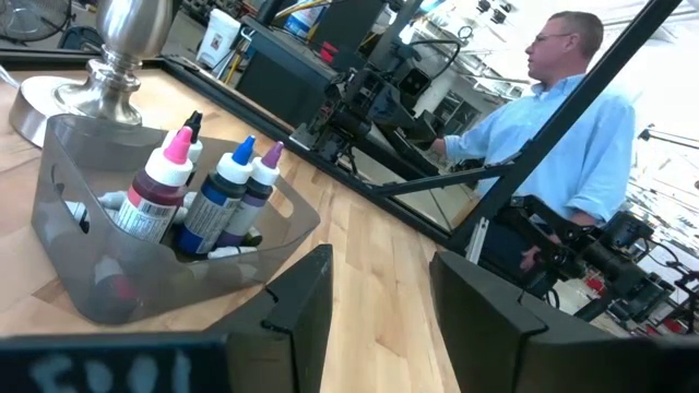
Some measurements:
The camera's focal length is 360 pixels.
<question>What's the approach distance from the fingertips to the food coloring at (208, 202)?</question>
<answer>14.6 cm</answer>
<question>aligned with the food coloring at (208, 202) within 5 cm?</question>
<answer>no</answer>
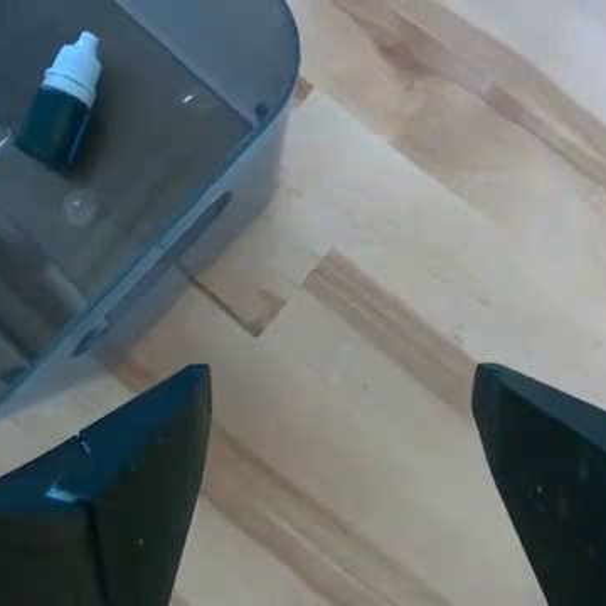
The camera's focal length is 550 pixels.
<question>What's the approach distance from the fingertips to the single dark bottle at (63, 105)?</question>
<answer>10.7 cm</answer>
